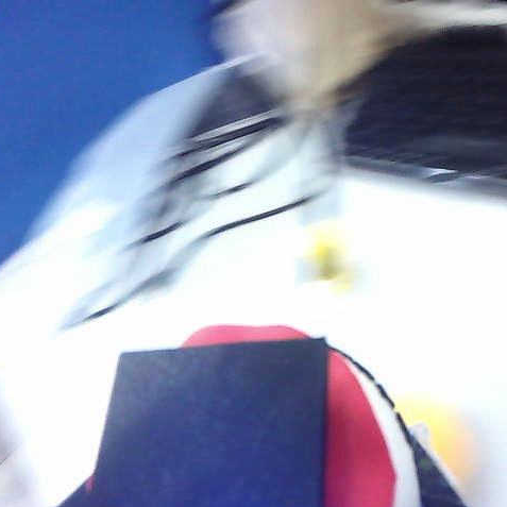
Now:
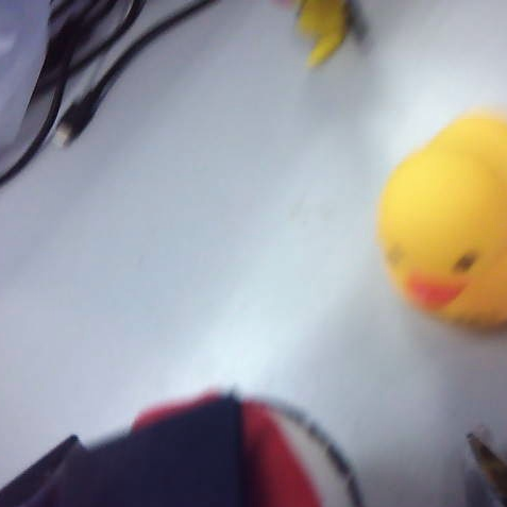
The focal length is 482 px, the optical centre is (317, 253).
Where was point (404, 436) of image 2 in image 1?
out of view
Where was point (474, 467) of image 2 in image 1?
on the gripper
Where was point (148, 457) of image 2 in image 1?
on the gripper
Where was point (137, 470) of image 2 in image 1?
on the gripper
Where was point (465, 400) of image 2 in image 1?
out of view
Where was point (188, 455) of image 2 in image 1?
on the gripper
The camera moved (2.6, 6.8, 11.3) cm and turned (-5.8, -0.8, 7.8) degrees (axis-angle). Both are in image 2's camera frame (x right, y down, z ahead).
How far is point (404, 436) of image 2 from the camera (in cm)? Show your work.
Same point in image 1: out of view, so can't triangulate
Estimated depth ~ 11.6 cm
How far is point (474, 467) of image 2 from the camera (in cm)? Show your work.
Same point in image 1: it moves with the camera, so can't triangulate
Estimated depth ~ 8.7 cm
